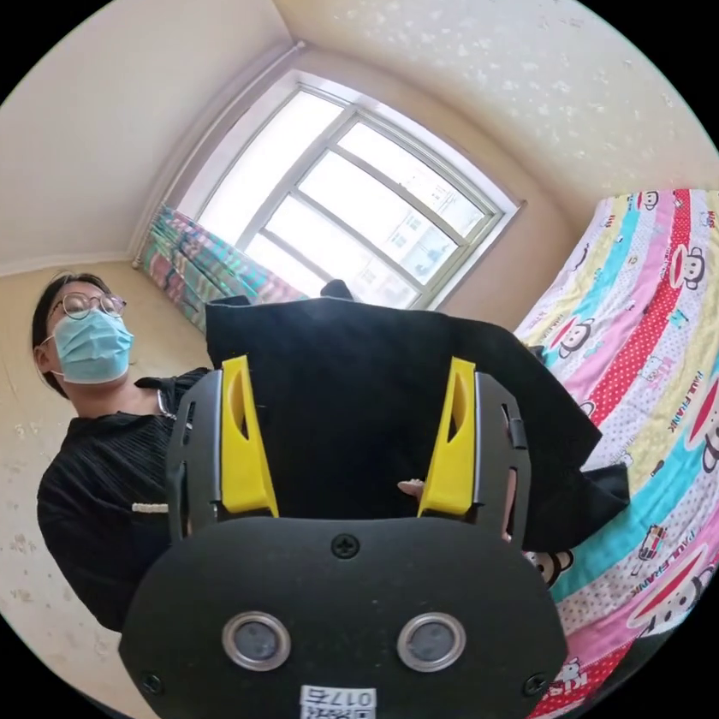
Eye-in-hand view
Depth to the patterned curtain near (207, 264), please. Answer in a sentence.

It's 1.78 metres away.

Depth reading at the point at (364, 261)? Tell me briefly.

2.19 metres, roughly.

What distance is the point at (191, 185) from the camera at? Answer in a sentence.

I'd estimate 1.68 metres.

